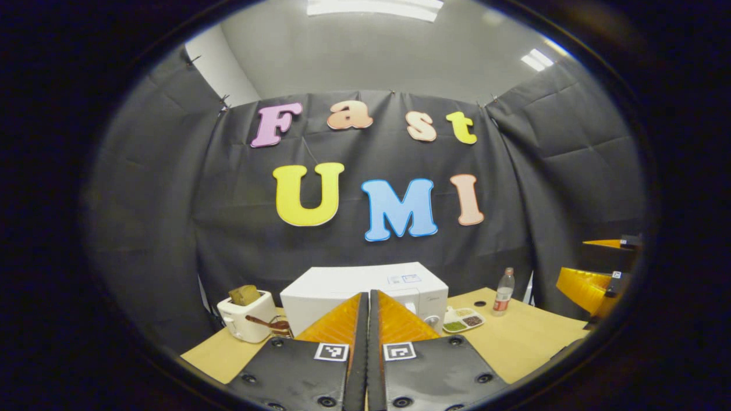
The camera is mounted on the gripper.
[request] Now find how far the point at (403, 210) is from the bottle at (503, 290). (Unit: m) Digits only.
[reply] 0.589
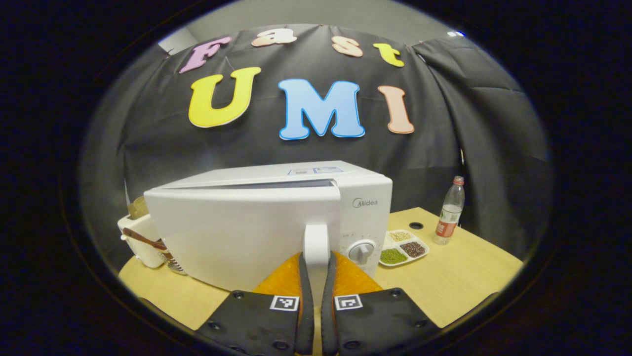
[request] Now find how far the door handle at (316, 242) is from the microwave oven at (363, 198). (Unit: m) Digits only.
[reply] 0.090
